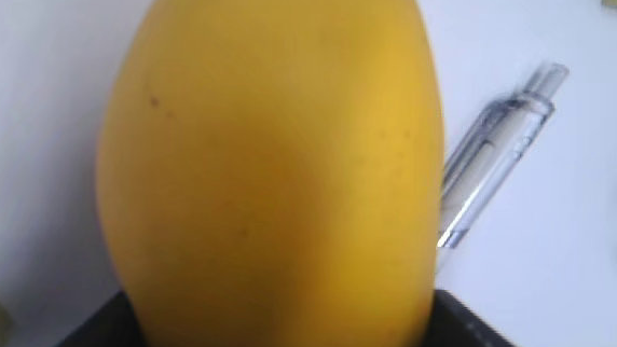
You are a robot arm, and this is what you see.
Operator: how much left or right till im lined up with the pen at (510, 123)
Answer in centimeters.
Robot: 6.0 centimeters right.
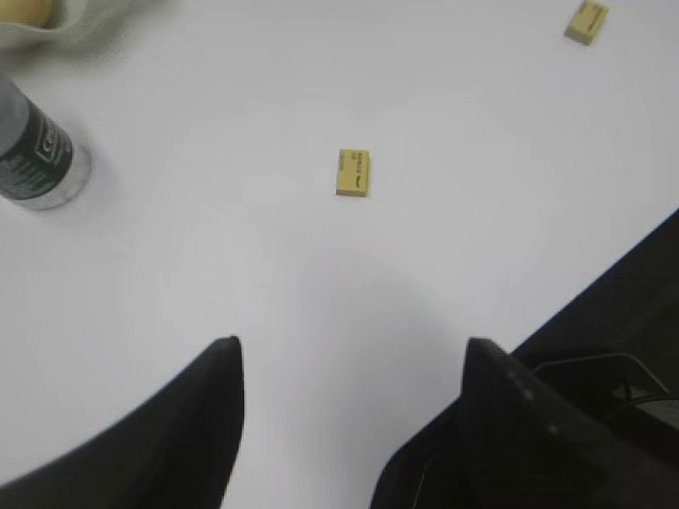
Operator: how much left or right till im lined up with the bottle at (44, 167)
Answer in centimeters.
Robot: 18.8 centimeters left.
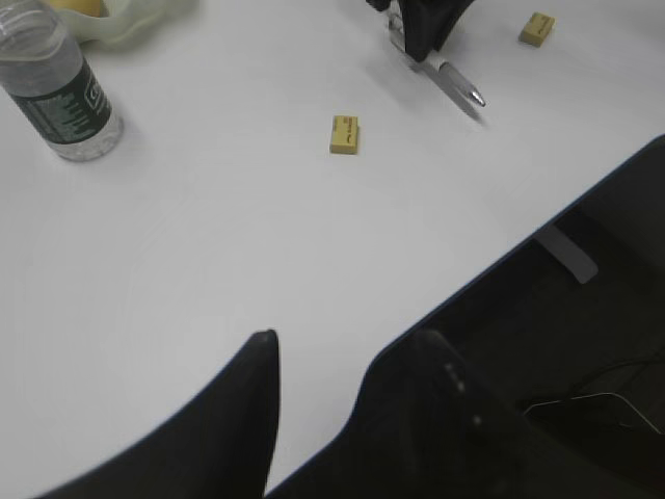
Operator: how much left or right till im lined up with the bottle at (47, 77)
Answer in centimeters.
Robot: 19.8 centimeters left.
